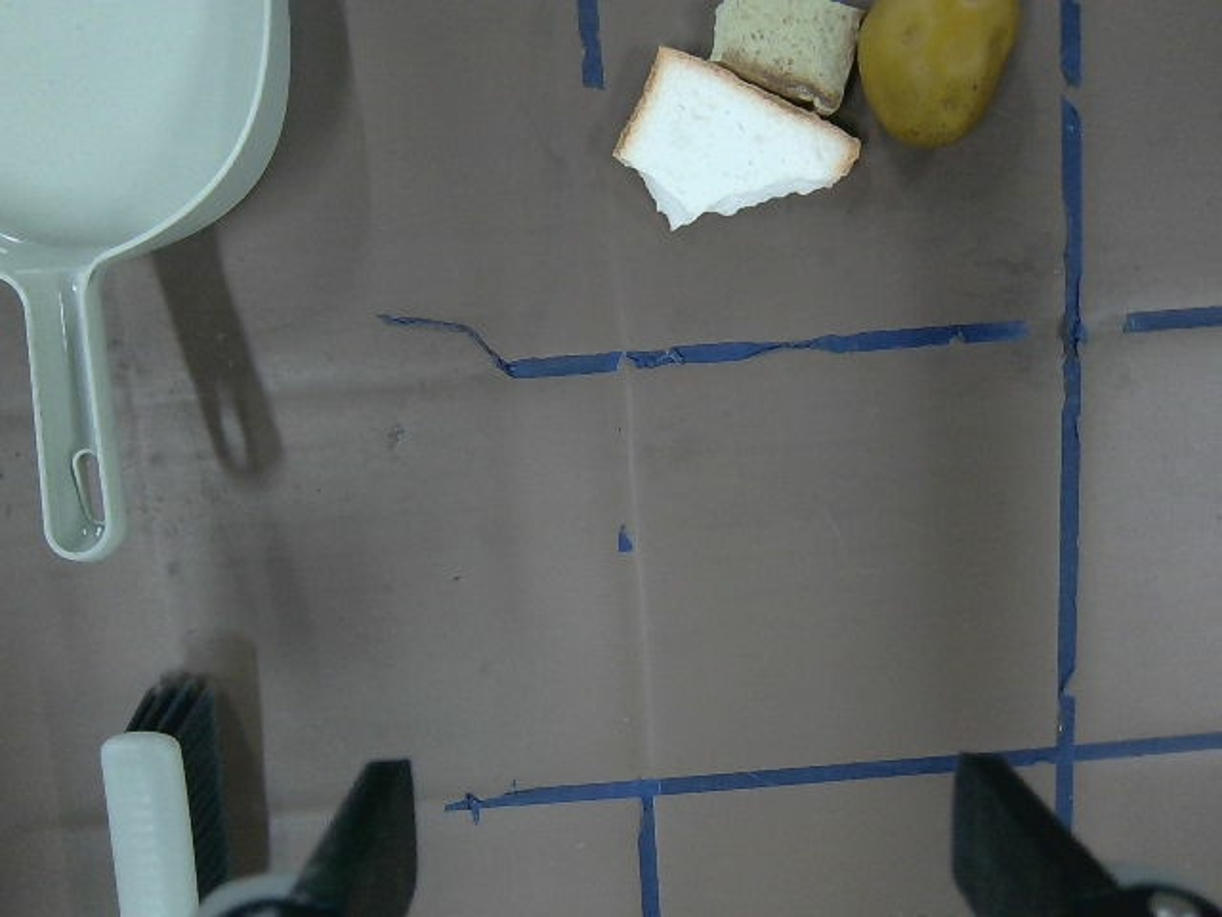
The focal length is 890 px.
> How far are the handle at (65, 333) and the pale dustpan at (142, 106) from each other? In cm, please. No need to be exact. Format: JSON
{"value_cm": 13}
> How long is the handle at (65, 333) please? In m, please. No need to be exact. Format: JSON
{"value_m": 0.13}
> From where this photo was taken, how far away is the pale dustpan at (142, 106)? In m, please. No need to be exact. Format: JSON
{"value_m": 0.43}
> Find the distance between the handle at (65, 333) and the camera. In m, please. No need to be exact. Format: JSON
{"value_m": 0.39}
